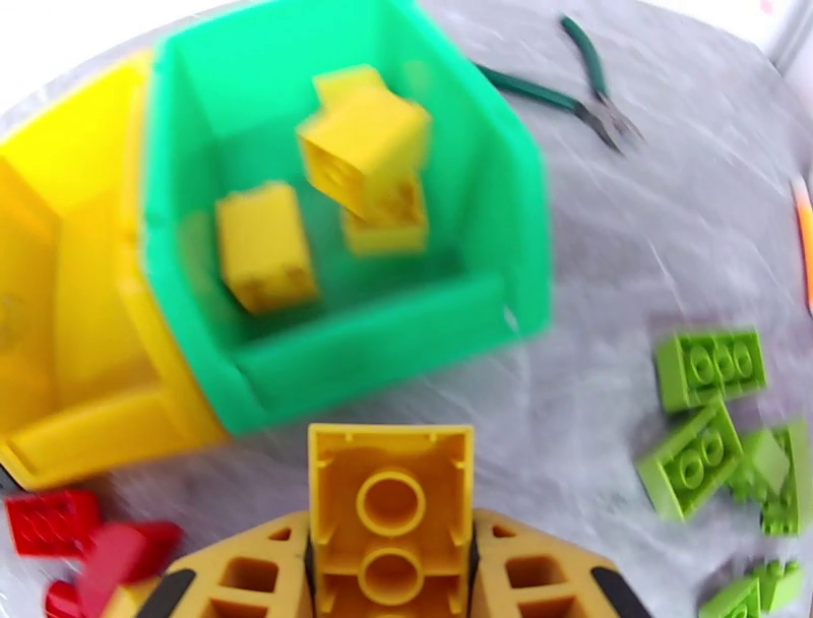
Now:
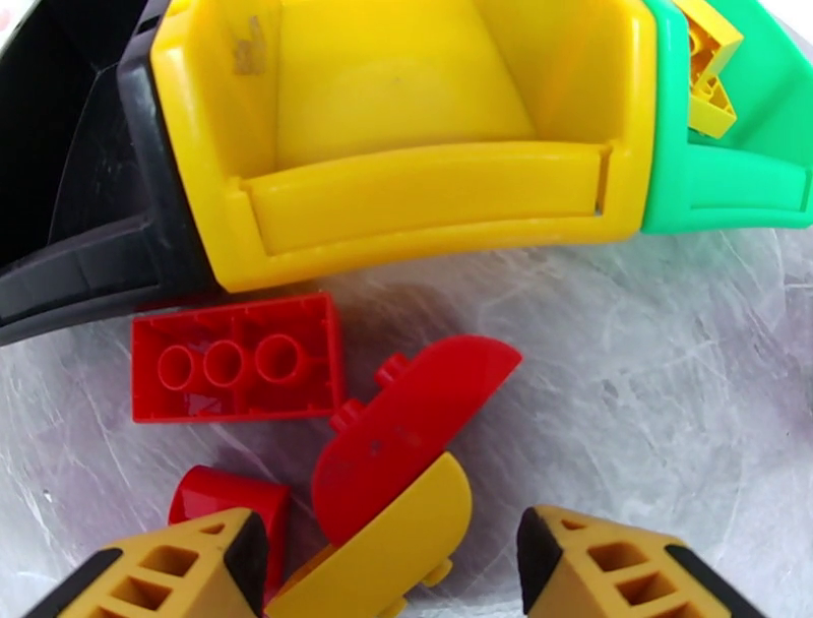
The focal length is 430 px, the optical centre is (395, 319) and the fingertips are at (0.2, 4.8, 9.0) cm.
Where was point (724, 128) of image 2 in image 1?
[411, 245]
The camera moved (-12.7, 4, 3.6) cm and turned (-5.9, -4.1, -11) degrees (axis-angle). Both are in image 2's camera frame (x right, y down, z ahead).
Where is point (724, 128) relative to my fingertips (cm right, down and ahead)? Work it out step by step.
In image 1: (411, 245)
Lens distortion: too large to triangulate
Depth: about 13.4 cm
Right of the camera: about 15.4 cm
Down from the camera: about -8.9 cm
From the fingertips = (right, down, depth) - fingertips = (15.4, -8.9, 13.4) - (0.2, 4.8, 9.0) = (15.2, -13.7, 4.4) cm
Would closing now pinch that exact spot? no
